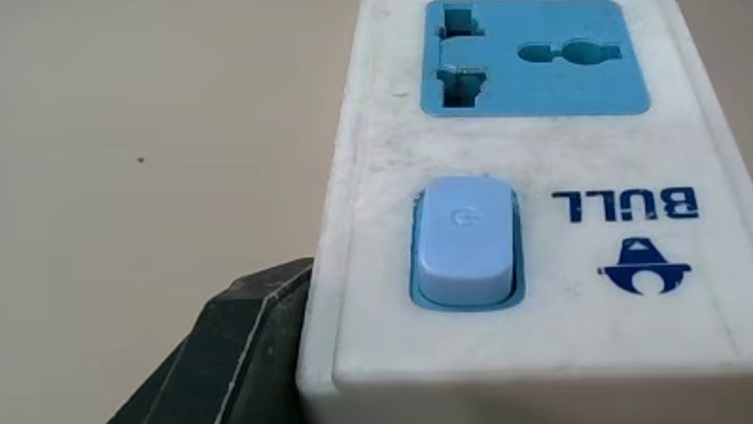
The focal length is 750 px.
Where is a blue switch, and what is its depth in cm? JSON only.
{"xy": [460, 245], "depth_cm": 7.8}
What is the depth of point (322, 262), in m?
0.081
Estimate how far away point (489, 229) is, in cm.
7.9
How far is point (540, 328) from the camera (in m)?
0.076
